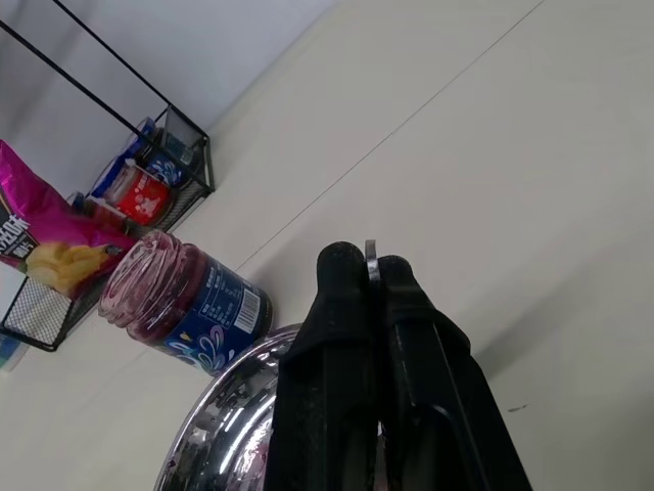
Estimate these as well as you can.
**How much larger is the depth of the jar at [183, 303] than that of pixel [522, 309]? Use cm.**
Around 5.7 centimetres deeper.

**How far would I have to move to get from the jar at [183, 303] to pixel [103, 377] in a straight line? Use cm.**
I get 23.2 centimetres.

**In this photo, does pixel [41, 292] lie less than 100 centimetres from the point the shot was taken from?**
yep

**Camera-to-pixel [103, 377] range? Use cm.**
Close to 38.1 centimetres.

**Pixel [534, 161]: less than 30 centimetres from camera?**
yep

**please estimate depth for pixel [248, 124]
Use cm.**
51.3 centimetres or so.

